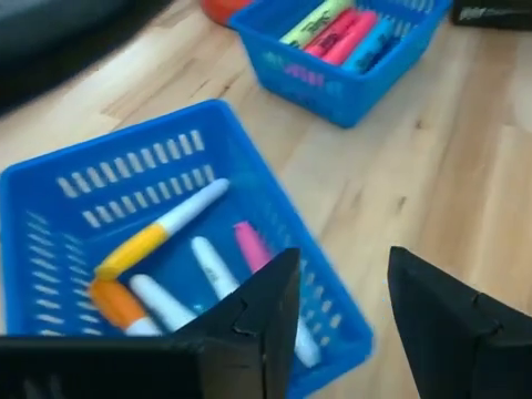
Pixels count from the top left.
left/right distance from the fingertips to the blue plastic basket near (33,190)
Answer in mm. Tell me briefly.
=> Should be 145 mm left.
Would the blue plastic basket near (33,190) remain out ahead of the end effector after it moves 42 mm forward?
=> Yes.
